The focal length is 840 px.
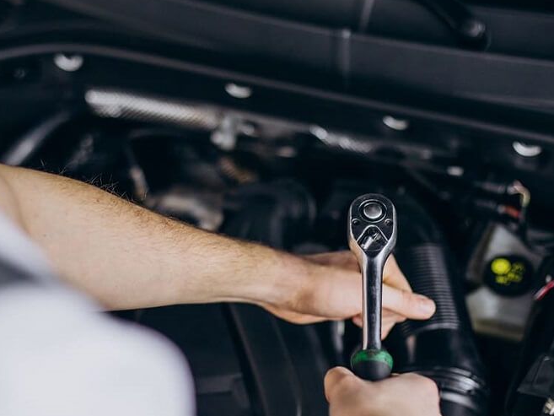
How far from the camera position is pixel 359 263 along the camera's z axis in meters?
0.91

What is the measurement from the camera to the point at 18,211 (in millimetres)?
868

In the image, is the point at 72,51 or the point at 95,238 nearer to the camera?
the point at 95,238

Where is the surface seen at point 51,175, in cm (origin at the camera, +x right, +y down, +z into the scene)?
(-28, -4, 101)

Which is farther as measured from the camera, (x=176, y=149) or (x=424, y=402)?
(x=176, y=149)

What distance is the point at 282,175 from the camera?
1307 mm

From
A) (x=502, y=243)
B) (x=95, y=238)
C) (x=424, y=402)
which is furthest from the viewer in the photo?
(x=502, y=243)

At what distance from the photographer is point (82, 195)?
1016 mm

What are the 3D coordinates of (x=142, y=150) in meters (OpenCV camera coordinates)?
(-0.22, -0.10, 1.39)

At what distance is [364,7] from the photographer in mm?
1068

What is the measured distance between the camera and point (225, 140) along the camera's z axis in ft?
4.10

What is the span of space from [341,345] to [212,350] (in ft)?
0.56

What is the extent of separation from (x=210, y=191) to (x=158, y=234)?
29 centimetres

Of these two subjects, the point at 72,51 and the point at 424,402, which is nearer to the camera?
the point at 424,402

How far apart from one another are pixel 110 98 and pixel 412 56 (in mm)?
495

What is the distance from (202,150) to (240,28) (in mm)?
273

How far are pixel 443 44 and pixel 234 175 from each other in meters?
0.43

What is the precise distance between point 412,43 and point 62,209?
1.57 ft

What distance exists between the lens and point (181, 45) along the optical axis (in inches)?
45.7

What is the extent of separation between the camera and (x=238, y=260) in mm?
1043

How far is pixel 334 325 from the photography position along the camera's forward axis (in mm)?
1085

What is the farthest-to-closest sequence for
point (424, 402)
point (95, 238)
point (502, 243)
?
point (502, 243) > point (95, 238) > point (424, 402)

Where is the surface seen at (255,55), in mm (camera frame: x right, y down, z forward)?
(-28, -206, 1125)
